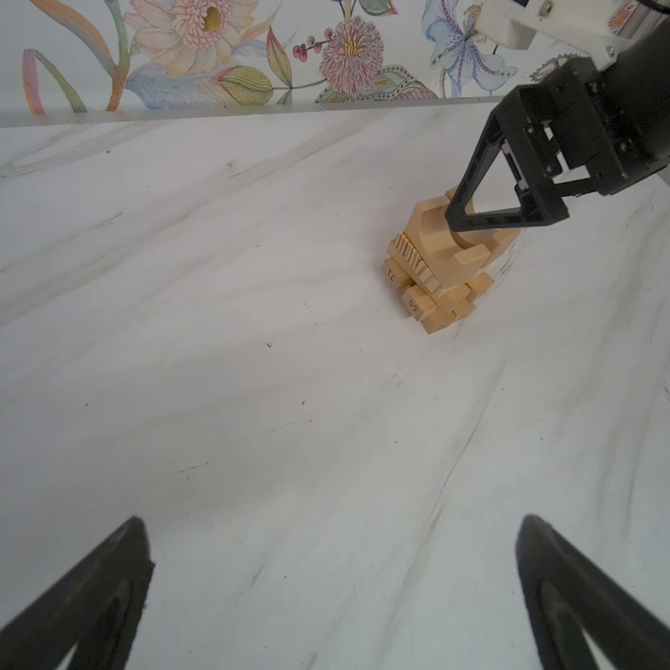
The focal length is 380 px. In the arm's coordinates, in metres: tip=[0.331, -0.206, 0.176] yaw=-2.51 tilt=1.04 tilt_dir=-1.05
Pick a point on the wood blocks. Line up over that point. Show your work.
Wood blocks: pixel (413, 305)
Going straight down, the gripper lands at: (282, 565)
Error right in the image ≈ 0.099 m
Error up in the image ≈ 0.178 m
Image right, in the arm's axes = (cos(yaw), sin(yaw)) = (cos(-2.51), sin(-2.51)) = (-0.807, -0.590)
Image up, in the arm's axes = (-sin(yaw), cos(yaw)) = (0.590, -0.807)
Move = error right × image right + error up × image up = 0.099 × (-0.807, -0.590) + 0.178 × (0.590, -0.807) = (0.025, -0.202) m
New position = tip + move = (0.331, -0.206) + (0.025, -0.202) = (0.356, -0.408) m
Distance to move = √(0.025² + (-0.202)²) = 0.204 m
Already lined up (within 0.02 m)? 0.204 ≥ 0.02, so no
